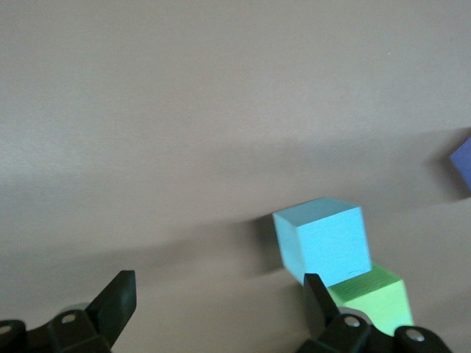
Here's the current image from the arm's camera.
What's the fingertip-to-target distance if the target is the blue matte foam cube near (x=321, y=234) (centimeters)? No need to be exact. 10
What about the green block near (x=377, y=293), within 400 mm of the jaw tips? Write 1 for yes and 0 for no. 1
